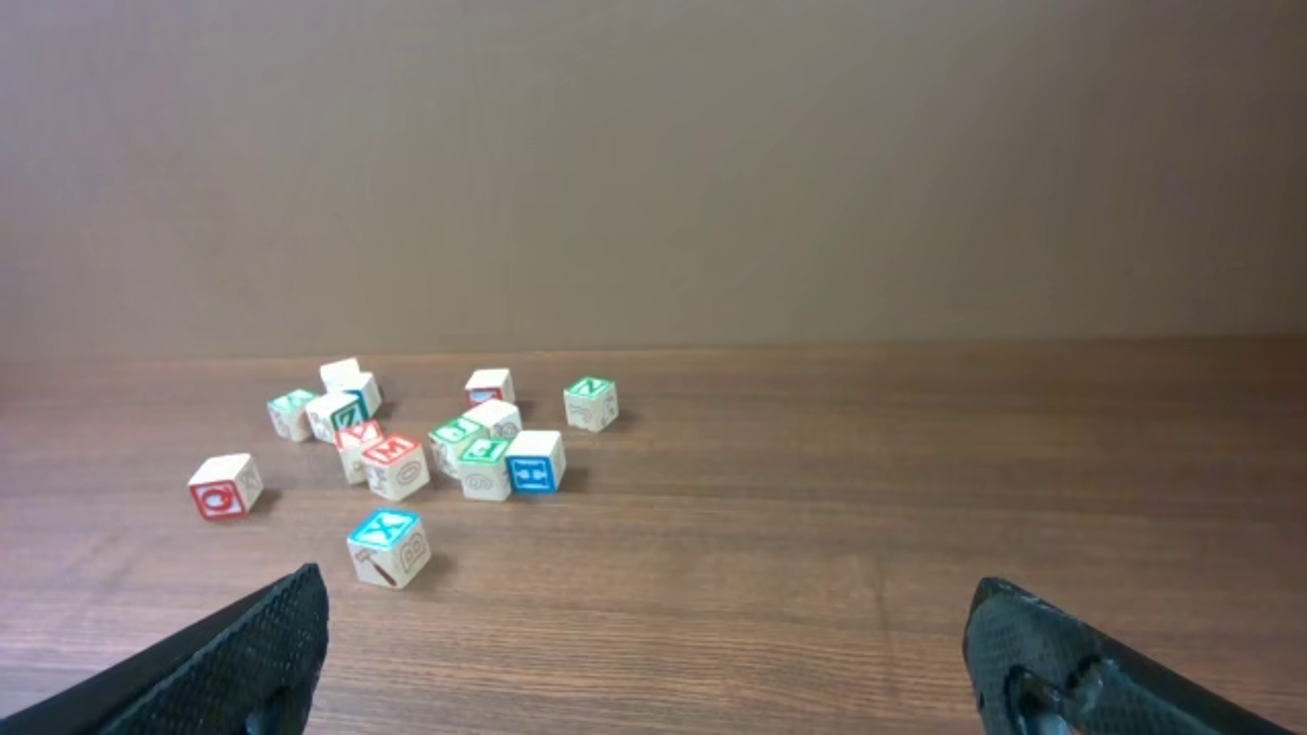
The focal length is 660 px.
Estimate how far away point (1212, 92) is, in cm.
49.7
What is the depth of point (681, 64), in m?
0.531
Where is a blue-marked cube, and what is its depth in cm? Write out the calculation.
Location: (538, 460)
Edge pixels: (536, 431), (536, 493)
Size in pixels = 493 - 431 = 62 px
Real size ~ 4.0 cm
Distance from the camera = focal length * real size / size in pixels = 660 * 4.0 / 62 = 42.6 cm
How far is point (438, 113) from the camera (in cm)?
56.8
